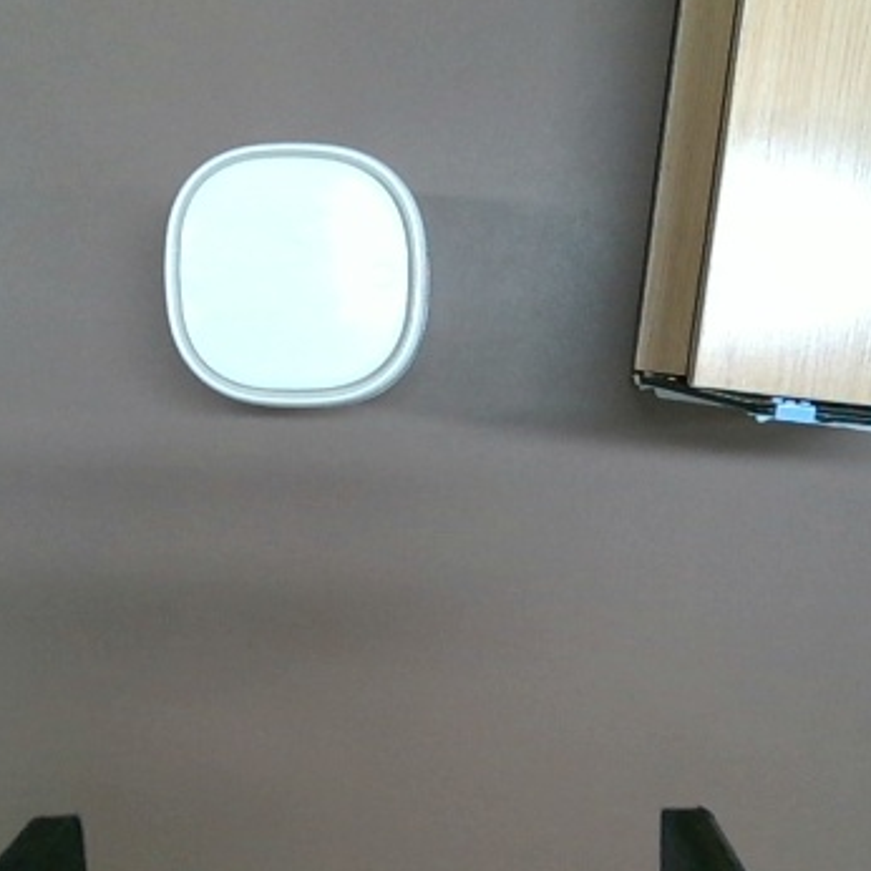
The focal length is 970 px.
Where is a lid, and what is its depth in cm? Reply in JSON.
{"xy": [295, 242], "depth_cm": 48.3}
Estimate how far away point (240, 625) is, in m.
0.650
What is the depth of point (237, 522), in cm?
64.0
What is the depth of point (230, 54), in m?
0.595
